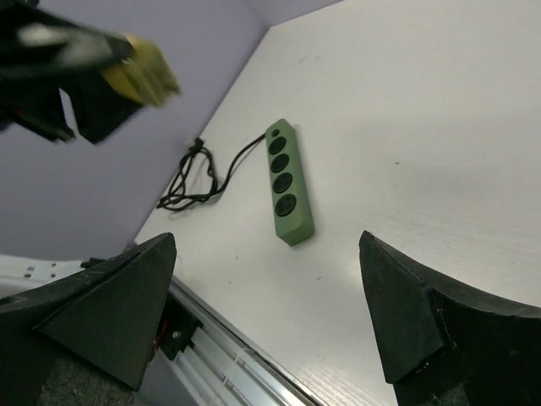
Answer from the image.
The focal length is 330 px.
How much is the width of the green power strip near 293,222 in inches? Number only. 2.0
Report the depth value at the green power strip near 293,222. Answer in inches. Number only. 17.5
